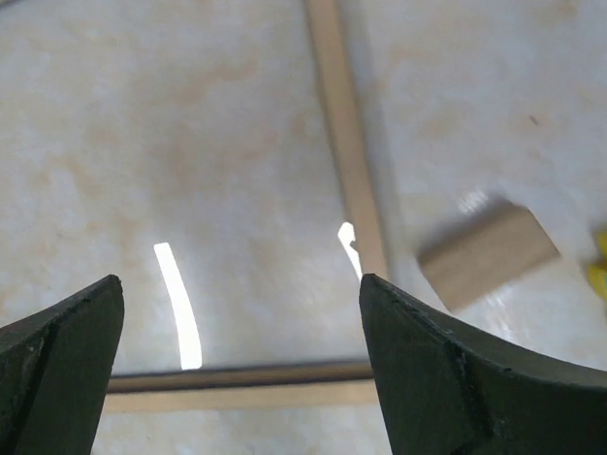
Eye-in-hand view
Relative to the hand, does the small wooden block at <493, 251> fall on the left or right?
The small wooden block at <493, 251>? right.
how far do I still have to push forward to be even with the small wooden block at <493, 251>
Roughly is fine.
About 5 cm, forward only.
